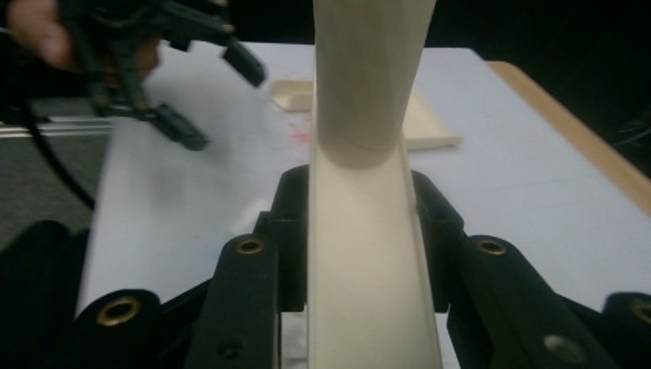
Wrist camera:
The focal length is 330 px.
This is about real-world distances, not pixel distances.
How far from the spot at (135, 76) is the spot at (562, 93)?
Taking depth into account, the spot at (562, 93) and the spot at (135, 76) are 1.623 m apart.
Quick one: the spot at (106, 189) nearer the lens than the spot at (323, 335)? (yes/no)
No
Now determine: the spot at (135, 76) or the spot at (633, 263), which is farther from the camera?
In terms of distance to the camera, between the spot at (135, 76) and the spot at (633, 263) the larger belongs to the spot at (633, 263).
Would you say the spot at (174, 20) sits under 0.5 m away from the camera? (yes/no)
Yes
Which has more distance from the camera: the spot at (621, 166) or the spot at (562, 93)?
Depth comparison of the spot at (562, 93) and the spot at (621, 166): the farther is the spot at (562, 93).
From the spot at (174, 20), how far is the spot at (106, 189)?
The real-world distance between the spot at (174, 20) and the spot at (106, 189) is approximately 0.136 m.
